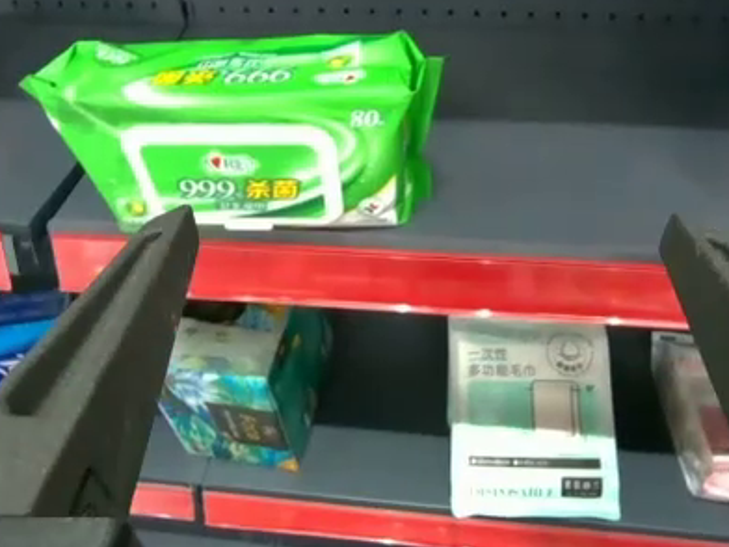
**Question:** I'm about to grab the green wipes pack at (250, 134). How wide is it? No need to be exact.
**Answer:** 0.10 meters

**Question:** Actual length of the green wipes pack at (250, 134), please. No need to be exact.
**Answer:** 0.20 meters

